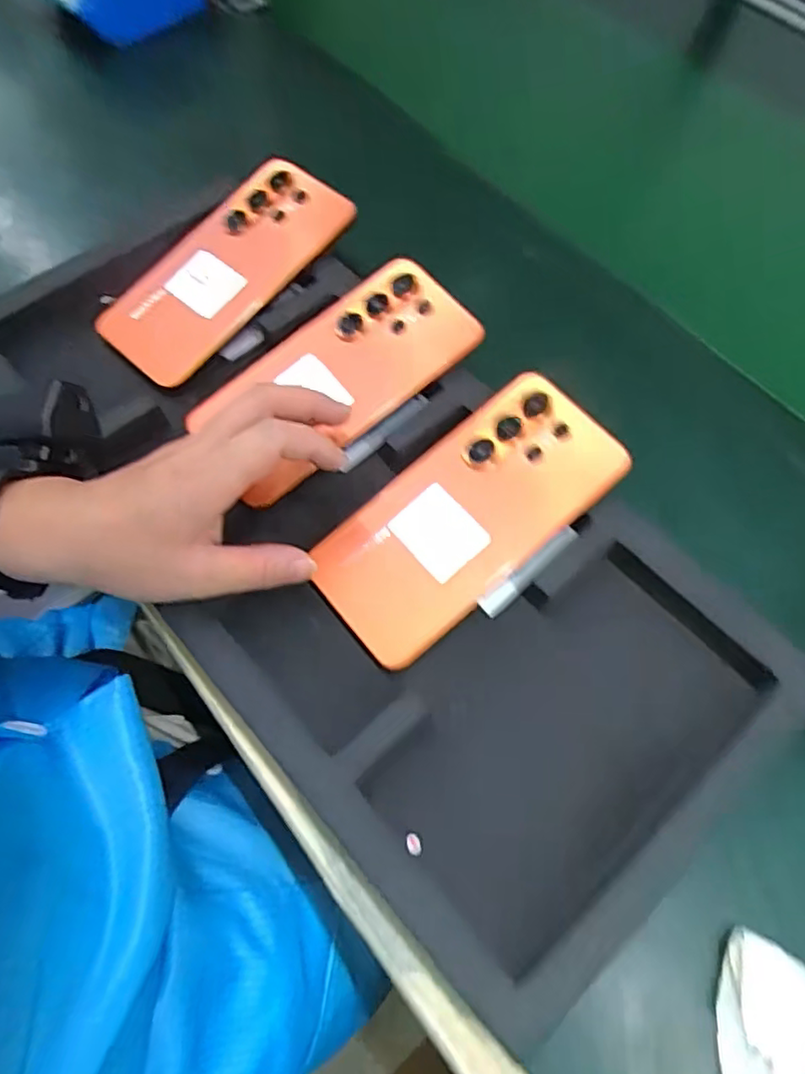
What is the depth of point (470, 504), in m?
0.336
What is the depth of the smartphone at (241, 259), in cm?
41.2
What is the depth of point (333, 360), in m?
0.377
